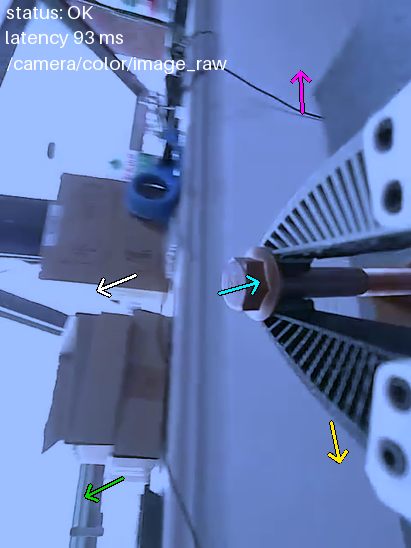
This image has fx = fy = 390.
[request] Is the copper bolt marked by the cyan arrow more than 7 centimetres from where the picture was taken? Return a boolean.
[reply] true
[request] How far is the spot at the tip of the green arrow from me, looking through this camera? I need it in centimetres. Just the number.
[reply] 80.0
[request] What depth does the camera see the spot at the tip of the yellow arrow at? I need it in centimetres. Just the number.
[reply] 47.6
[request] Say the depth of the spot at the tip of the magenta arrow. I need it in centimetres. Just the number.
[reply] 76.5
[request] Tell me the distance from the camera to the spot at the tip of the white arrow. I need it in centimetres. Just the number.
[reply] 54.5
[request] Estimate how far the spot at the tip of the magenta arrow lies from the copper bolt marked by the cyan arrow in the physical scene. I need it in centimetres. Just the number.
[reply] 78.5
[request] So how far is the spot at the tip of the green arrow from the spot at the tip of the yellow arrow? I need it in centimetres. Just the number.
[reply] 57.0
